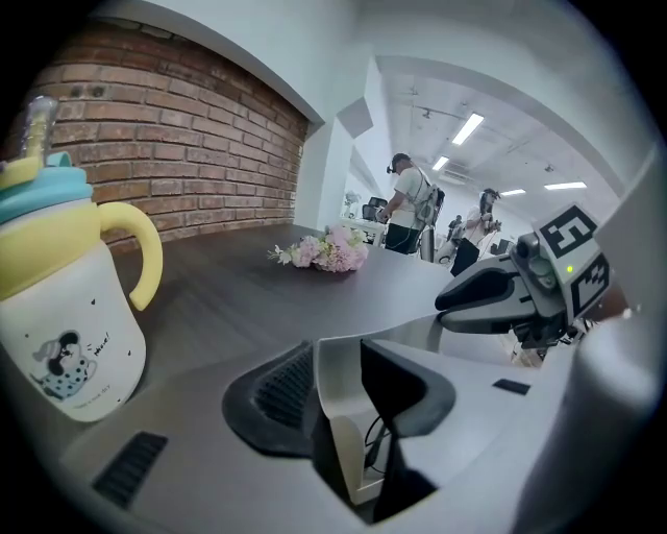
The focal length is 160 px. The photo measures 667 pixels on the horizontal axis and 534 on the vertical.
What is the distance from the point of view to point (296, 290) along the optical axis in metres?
0.247

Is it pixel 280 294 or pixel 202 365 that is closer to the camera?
pixel 202 365

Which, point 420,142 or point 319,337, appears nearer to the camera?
point 319,337

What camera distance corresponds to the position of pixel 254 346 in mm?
137

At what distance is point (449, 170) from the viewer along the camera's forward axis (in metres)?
3.685

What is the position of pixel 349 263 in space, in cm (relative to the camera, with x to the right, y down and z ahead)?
(3.2, -0.4, 33.4)

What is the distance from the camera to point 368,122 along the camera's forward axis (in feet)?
3.051

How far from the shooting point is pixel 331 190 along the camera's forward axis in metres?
1.061

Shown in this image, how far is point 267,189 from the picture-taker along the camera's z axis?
0.762 metres

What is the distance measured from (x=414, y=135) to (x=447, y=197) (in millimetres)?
2154

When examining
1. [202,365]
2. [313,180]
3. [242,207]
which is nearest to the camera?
[202,365]

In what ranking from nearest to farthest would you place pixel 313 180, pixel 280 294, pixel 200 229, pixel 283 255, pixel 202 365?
pixel 202 365 → pixel 280 294 → pixel 283 255 → pixel 200 229 → pixel 313 180

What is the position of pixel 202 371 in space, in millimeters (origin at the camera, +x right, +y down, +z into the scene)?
(-113, 91, 96)

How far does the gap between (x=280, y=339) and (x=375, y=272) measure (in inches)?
11.23

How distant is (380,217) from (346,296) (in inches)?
57.25

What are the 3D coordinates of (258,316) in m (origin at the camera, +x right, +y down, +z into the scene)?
(-0.093, 0.063, 0.177)

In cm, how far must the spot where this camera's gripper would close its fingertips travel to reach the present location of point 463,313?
12.6

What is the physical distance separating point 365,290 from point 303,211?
0.878 meters

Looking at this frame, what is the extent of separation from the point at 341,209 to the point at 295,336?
1283mm

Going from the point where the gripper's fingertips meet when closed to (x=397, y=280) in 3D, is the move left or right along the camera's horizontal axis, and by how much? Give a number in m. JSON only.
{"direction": "right", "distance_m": 0.144}

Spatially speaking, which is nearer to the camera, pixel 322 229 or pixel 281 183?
pixel 281 183

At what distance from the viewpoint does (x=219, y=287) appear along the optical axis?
206 millimetres

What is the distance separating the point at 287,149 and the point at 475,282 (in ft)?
3.389

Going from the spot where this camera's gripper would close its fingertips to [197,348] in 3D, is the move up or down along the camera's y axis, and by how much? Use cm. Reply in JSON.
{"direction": "down", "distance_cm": 2.7}

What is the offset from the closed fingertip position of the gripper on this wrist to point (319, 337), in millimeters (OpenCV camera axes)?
(-25, 28, 58)

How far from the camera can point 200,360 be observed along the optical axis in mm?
104

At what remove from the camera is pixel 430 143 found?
3038 millimetres
